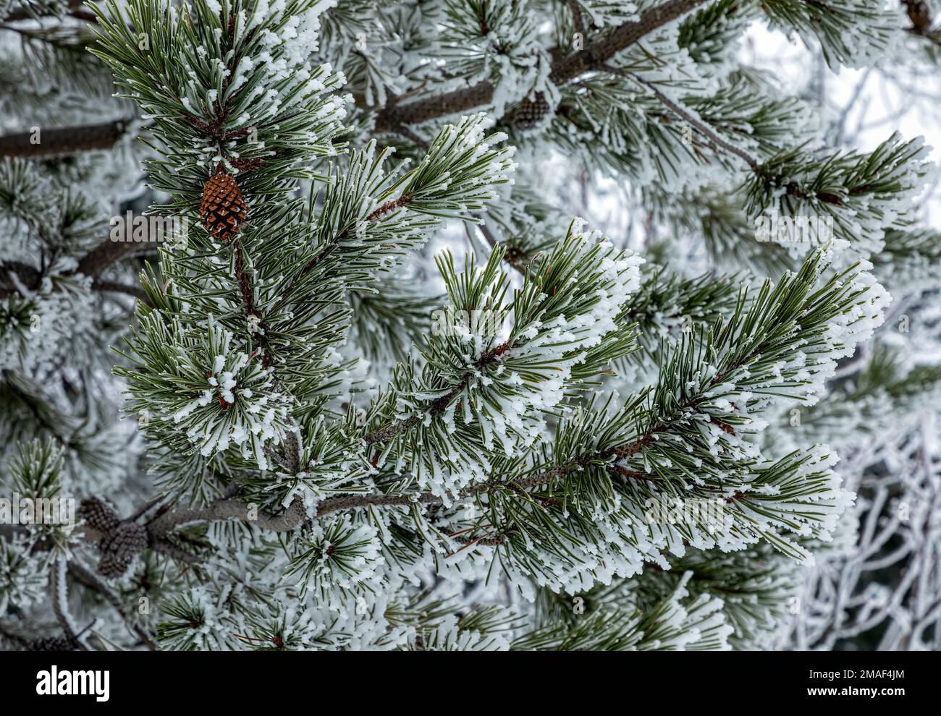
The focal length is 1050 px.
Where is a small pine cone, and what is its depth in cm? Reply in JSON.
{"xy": [222, 206], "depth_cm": 64.2}
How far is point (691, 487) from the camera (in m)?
0.670
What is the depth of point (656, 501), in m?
0.680
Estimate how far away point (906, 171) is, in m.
0.838
